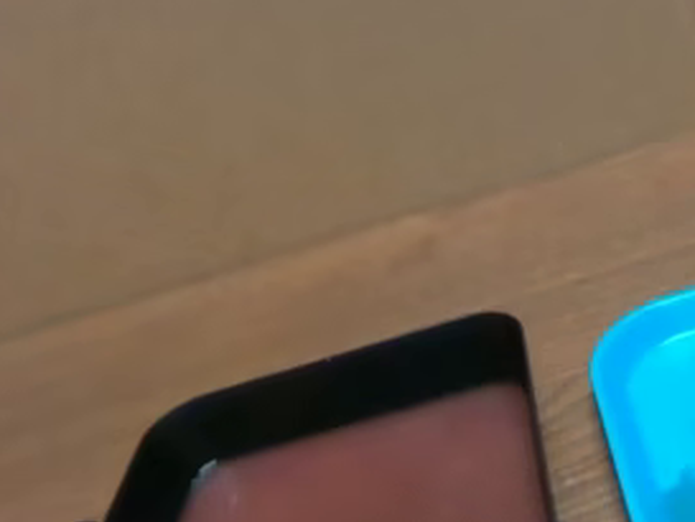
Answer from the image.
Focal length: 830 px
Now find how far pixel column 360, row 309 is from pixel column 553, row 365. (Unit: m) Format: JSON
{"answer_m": 0.157}
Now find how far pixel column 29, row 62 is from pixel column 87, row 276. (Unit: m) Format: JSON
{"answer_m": 0.159}
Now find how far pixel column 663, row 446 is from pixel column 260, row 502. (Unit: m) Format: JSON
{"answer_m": 0.184}
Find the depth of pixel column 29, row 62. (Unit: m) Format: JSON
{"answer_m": 0.600}
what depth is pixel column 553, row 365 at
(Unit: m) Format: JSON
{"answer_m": 0.395}
